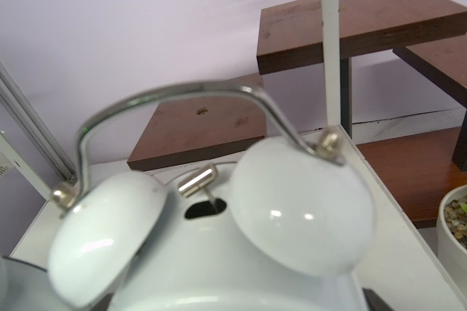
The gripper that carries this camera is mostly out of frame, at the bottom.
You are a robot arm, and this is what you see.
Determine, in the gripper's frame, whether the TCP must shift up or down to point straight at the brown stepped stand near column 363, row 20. up
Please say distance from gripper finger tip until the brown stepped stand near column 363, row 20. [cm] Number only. 21.6
